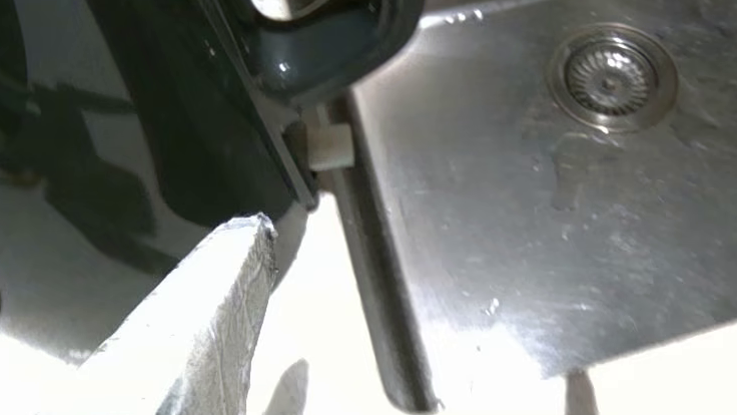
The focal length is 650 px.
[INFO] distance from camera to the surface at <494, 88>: 581 mm
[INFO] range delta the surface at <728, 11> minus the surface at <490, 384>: 136 mm
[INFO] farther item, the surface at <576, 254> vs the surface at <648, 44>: the surface at <648, 44>
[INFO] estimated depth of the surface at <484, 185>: 541 mm
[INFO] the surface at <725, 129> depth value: 539 mm
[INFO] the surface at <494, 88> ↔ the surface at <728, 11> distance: 243 mm
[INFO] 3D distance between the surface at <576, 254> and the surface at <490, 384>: 130 mm
